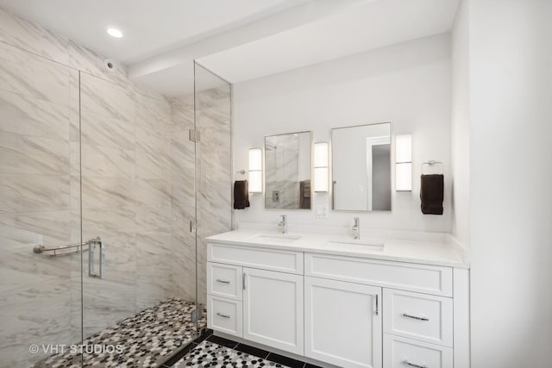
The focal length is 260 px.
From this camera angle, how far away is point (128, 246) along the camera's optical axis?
1.80 meters

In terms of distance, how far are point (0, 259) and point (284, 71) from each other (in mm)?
2430

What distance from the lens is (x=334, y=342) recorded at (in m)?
1.79

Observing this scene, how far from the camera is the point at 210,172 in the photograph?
2.45 metres

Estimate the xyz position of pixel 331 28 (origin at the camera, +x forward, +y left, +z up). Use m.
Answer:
(1.86, -0.40, 1.12)

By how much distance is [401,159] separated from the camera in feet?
6.79

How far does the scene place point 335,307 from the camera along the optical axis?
1.79 meters

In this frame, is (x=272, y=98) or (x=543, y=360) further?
(x=272, y=98)

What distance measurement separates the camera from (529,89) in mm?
1351

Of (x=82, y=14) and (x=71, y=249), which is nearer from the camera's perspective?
(x=71, y=249)

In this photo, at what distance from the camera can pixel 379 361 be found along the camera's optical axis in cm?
166

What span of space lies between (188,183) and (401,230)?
181 centimetres

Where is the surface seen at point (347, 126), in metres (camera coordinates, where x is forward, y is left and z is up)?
(2.29, -0.63, 0.51)

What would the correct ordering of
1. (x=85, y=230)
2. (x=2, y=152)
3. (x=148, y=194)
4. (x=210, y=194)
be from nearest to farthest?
1. (x=2, y=152)
2. (x=85, y=230)
3. (x=148, y=194)
4. (x=210, y=194)

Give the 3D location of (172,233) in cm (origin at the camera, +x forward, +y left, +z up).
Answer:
(215, 87, -41)

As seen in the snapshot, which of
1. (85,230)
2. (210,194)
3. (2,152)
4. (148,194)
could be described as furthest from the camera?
(210,194)

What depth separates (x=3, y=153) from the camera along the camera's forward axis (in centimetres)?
131

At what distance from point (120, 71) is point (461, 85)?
244 cm

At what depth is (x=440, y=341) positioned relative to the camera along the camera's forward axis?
1505mm

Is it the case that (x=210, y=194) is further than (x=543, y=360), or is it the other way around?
(x=210, y=194)

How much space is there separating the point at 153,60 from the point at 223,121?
0.82 m

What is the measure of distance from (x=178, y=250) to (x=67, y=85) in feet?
4.58

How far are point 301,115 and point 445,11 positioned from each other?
49.8 inches
